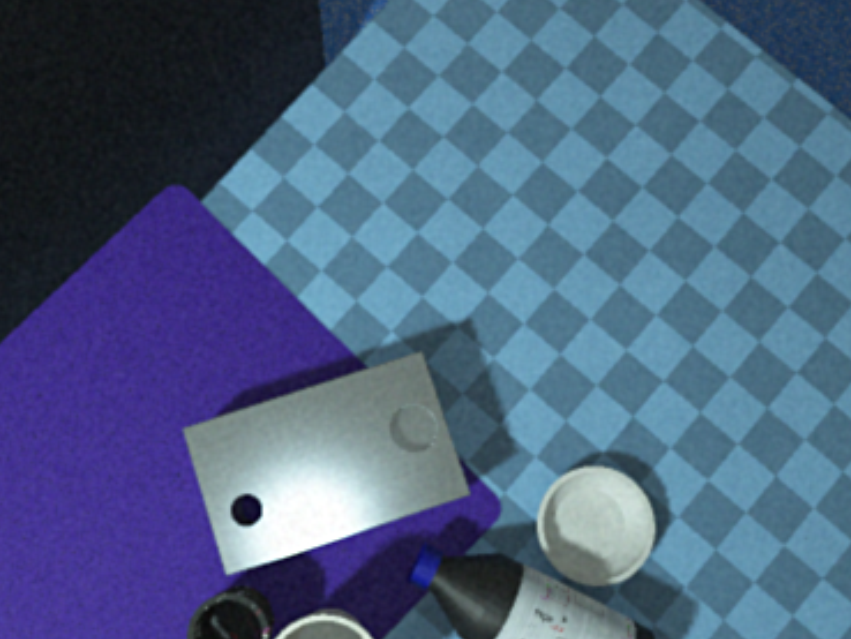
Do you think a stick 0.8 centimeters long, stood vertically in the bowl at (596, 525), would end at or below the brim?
yep
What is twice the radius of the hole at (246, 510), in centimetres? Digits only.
2.2
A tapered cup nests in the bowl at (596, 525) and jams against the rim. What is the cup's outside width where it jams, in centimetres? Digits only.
7.6
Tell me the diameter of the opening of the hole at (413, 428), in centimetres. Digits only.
3.3
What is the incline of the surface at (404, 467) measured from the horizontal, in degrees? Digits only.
0
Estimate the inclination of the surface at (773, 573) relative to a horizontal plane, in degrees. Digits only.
0
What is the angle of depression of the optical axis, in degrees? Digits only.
79
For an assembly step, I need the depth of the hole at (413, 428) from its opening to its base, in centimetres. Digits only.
1.0
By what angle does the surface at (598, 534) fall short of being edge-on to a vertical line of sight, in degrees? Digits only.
90
